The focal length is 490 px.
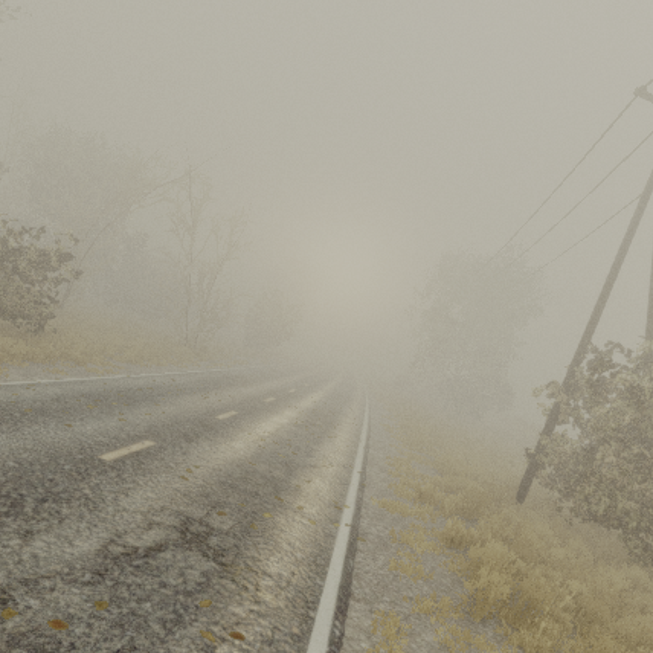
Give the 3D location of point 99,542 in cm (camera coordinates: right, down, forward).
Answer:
(-226, 218, 472)

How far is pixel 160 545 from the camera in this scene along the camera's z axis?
5.03 meters

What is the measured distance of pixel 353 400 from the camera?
27468mm

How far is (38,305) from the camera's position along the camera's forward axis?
1645cm

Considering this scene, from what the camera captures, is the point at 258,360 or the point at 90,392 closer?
the point at 90,392

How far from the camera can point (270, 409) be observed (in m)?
15.5

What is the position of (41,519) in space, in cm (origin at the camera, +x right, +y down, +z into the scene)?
(-288, 198, 483)

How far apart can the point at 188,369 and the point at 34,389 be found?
1097 cm

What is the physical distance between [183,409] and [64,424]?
391cm

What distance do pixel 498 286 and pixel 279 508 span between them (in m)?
34.0

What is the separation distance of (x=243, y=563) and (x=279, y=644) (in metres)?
1.29

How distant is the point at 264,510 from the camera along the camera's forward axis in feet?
22.8

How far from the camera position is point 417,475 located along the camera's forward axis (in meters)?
13.4

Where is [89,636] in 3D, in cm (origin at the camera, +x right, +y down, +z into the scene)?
(-176, 231, 342)

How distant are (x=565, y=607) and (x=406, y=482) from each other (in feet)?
17.3

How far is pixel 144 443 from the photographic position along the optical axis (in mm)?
8238

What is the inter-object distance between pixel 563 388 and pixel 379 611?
10.4 m

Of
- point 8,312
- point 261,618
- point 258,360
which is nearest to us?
point 261,618

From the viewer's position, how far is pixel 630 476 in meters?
10.5

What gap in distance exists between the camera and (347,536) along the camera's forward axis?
23.2ft

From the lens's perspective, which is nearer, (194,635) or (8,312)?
(194,635)

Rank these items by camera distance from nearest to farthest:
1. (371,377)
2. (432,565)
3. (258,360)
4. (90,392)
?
(432,565), (90,392), (258,360), (371,377)

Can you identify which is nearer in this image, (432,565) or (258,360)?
(432,565)
